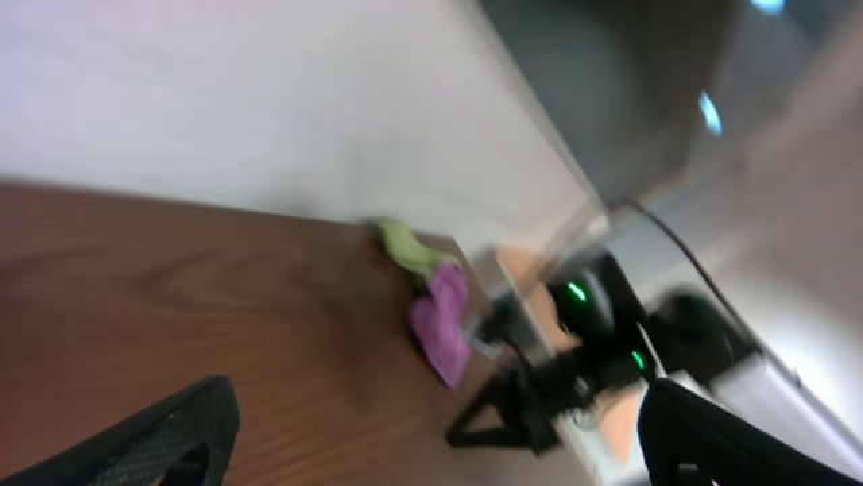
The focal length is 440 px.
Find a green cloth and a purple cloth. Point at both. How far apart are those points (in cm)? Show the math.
Green cloth: pixel (402, 246), depth ~ 85.0 cm
Purple cloth: pixel (444, 324), depth ~ 81.6 cm
Difference in the image plane ~ 16.6 cm
Depth difference = 85.0 - 81.6 = 3.4 cm
Straight-line distance = sqrt(difference in the image plane**2 + depth difference**2) = sqrt(16.6**2 + 3.4**2) = 16.9 cm
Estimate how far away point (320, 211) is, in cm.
71.7
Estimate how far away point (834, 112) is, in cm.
129.7
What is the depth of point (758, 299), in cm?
139.6
